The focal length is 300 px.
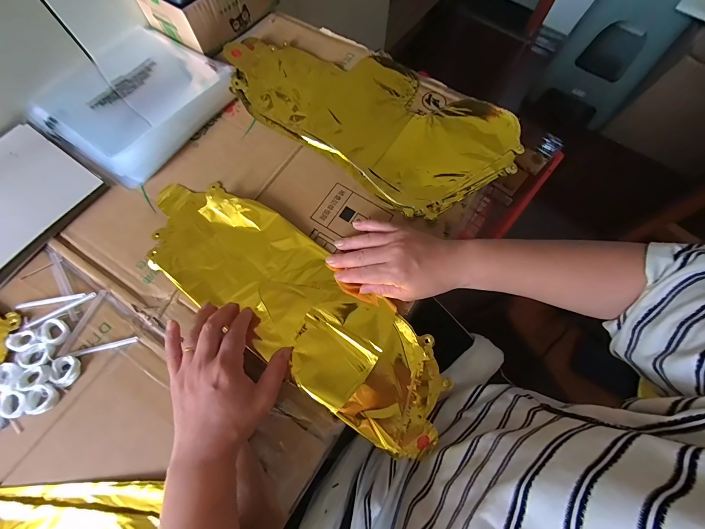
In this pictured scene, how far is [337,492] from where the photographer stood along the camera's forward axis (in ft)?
1.395

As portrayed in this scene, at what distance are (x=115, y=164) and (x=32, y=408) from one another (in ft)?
0.972

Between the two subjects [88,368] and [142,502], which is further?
[88,368]

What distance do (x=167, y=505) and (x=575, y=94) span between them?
215.4 cm

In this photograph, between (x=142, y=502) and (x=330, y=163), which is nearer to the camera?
(x=142, y=502)

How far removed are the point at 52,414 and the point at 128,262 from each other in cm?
17.3

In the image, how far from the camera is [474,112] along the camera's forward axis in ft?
1.492

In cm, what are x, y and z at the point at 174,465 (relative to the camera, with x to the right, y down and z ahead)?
(-14.8, 16.8, 24.9)

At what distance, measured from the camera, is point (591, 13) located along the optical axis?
142.5 centimetres

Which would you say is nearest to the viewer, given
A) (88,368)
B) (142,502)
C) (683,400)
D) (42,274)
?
(683,400)

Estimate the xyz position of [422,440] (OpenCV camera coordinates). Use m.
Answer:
(0.076, 0.190, 0.322)

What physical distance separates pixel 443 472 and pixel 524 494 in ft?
0.376

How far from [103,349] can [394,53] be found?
5.125ft

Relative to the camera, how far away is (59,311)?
0.347 meters

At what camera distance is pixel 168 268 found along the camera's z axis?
35.5cm

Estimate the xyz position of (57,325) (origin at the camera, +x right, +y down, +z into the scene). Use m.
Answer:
(-0.337, 0.070, 0.341)

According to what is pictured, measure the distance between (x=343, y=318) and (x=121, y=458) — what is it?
0.263m

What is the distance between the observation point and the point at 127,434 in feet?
1.013

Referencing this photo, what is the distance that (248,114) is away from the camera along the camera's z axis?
44.7 cm

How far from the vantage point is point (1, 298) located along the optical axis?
0.359 m

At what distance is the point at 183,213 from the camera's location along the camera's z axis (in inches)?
15.40

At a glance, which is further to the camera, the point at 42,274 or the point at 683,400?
the point at 42,274

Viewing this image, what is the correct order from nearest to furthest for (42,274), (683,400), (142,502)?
(683,400), (142,502), (42,274)
